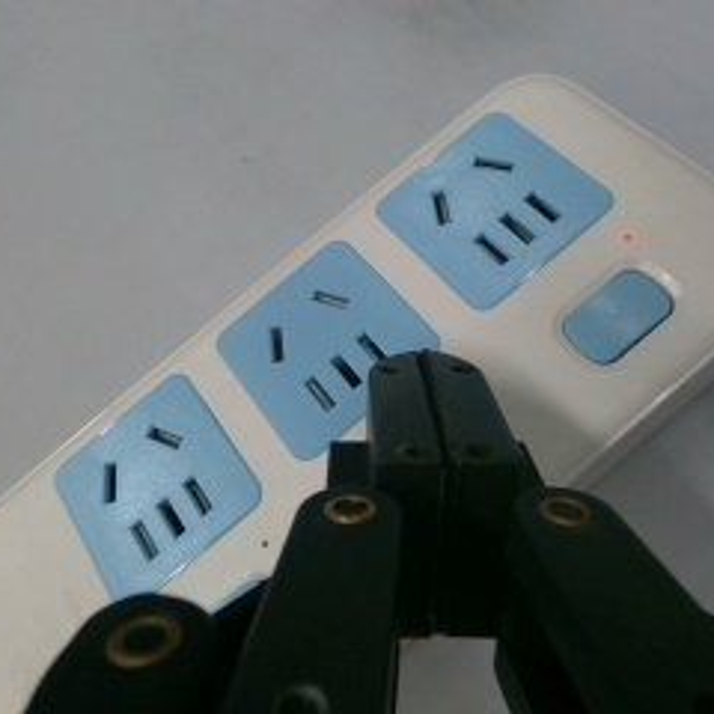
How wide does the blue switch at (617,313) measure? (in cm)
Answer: 1 cm
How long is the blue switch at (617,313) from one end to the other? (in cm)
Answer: 2 cm
